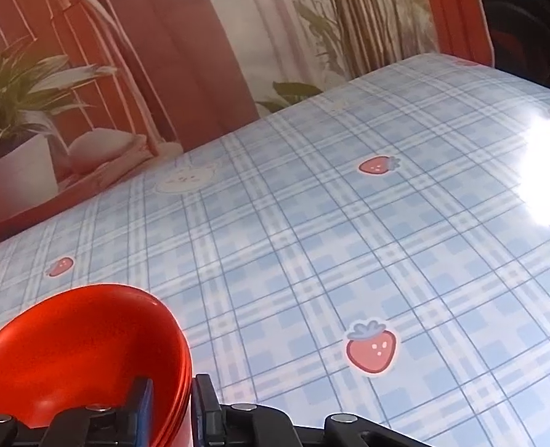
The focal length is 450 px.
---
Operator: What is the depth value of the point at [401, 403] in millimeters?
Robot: Approx. 184 mm.
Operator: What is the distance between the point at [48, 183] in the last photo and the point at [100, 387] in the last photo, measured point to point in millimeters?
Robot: Approx. 443 mm.
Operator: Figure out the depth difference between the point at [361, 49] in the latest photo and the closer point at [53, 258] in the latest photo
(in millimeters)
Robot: Approx. 213 mm.
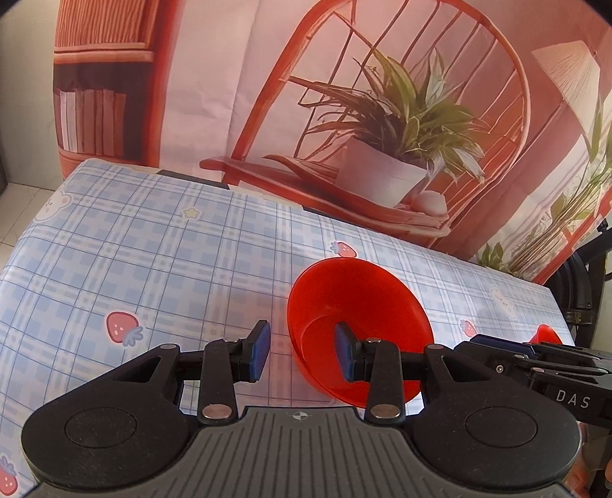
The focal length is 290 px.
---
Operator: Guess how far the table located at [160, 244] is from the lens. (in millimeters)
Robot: Approx. 227 mm.
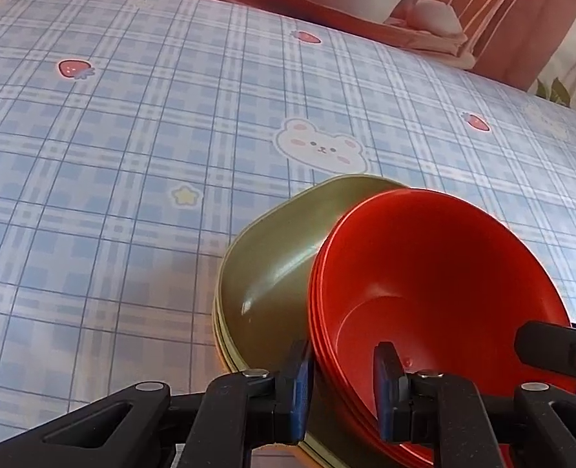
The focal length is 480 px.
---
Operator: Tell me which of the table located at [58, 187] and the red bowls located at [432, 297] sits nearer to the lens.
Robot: The red bowls.
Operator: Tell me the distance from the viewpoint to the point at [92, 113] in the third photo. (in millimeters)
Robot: Approx. 293 mm.
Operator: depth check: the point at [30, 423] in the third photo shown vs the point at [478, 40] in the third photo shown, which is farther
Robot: The point at [478, 40] in the third photo shown.
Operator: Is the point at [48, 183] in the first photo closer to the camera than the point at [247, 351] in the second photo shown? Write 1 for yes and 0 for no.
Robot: 0
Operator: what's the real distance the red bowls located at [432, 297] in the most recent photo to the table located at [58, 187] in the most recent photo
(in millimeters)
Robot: Approx. 204 mm.
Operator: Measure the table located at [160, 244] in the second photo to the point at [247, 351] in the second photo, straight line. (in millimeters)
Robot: Approx. 170 mm.
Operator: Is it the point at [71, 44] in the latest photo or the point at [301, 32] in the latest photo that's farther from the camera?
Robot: The point at [301, 32] in the latest photo.
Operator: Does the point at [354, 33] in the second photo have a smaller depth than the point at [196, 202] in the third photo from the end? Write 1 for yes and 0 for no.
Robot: 1
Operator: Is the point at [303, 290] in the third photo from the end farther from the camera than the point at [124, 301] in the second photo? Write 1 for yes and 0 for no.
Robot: 1
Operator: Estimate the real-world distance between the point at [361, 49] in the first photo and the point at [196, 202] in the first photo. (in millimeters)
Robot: Approx. 363 mm.
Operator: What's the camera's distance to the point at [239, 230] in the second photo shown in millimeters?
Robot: Approx. 272 mm.
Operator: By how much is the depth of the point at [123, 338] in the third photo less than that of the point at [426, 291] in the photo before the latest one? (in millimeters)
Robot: 109 mm.
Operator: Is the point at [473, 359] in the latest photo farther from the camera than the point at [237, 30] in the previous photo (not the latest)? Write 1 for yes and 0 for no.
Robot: 0
